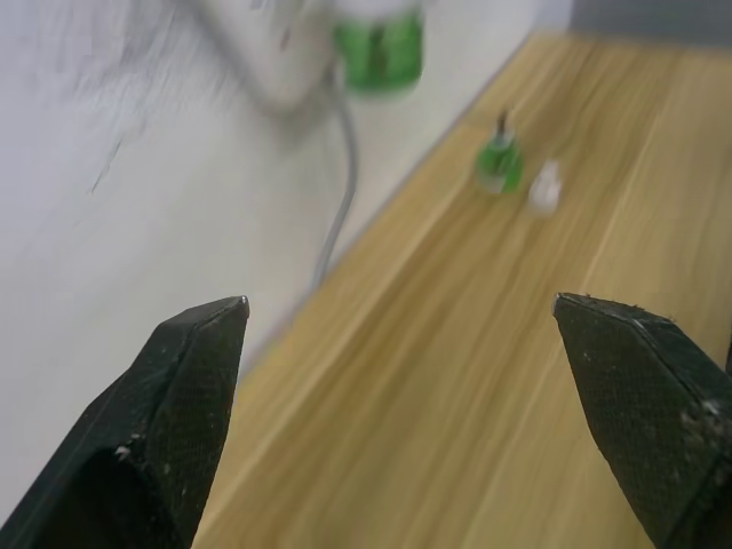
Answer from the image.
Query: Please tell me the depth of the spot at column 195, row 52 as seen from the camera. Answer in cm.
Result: 22.8 cm.
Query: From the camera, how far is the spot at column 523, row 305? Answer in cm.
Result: 35.0 cm.
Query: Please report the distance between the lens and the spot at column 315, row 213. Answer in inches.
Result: 14.1 in.
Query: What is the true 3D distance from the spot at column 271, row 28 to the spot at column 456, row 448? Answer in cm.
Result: 26.2 cm.
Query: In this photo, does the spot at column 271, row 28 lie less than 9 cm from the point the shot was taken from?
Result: No.
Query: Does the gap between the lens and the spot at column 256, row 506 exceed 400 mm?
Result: No.
